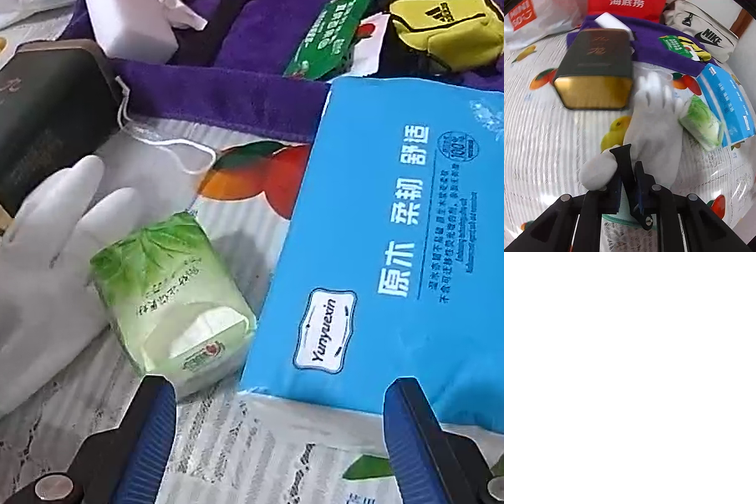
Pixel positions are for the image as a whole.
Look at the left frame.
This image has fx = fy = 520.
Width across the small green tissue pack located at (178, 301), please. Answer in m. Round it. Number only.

0.05

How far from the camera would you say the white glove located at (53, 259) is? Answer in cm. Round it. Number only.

24

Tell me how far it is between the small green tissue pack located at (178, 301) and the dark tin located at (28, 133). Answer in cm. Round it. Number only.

14

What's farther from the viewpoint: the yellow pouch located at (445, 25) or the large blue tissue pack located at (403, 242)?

yellow pouch

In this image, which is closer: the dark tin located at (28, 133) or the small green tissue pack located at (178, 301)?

small green tissue pack

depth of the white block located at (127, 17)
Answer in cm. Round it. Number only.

31

